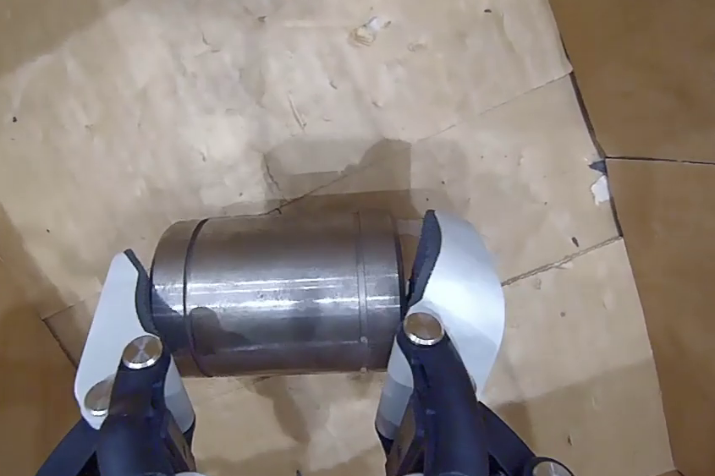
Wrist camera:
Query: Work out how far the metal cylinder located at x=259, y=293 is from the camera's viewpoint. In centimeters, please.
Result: 10.8 centimeters or so.
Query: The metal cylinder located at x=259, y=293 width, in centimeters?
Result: My estimate is 4.6 centimeters.
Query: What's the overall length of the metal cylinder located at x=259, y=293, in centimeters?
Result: Approximately 6.6 centimeters.
